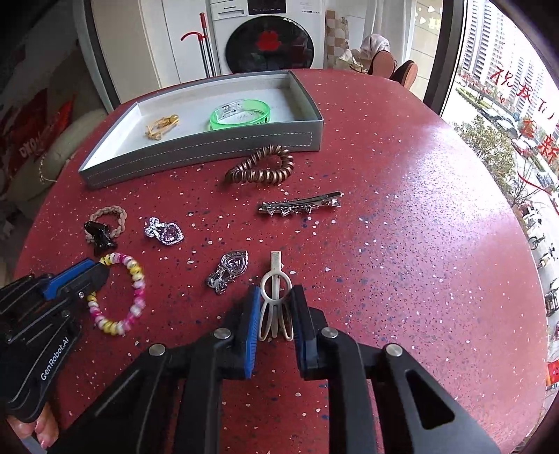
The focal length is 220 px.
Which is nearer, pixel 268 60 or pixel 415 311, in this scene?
pixel 415 311

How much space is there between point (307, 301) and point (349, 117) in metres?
0.256

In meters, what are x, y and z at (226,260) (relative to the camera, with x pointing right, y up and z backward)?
(-0.032, -0.015, -0.142)

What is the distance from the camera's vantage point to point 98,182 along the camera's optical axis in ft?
0.639

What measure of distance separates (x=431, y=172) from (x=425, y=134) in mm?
105

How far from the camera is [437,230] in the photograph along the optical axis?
0.497 feet

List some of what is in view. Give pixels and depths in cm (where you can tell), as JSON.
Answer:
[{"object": "silver heart pendant", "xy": [229, 270], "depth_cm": 13.8}, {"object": "cream hair clip", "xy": [274, 296], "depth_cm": 12.7}, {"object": "purple-stoned brooch", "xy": [164, 231], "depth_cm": 15.4}, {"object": "silver bar clip", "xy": [300, 205], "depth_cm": 16.2}, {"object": "brown coil hair tie", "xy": [262, 167]}]

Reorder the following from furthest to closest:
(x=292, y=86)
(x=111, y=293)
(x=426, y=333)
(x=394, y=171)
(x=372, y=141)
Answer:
(x=292, y=86) → (x=372, y=141) → (x=394, y=171) → (x=111, y=293) → (x=426, y=333)

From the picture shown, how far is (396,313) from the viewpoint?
12.1 centimetres

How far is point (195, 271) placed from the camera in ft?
0.473

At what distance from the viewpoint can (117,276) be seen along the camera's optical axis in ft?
0.469

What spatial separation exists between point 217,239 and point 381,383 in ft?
0.454

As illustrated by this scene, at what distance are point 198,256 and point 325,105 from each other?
28.0 centimetres

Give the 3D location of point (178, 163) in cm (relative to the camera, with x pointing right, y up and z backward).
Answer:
(-10.0, 7.8, -20.1)

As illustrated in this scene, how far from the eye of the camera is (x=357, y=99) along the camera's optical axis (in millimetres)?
292

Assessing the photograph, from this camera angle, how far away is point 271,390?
0.102 m

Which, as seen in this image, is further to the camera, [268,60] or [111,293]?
[268,60]

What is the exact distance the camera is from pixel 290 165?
181 millimetres
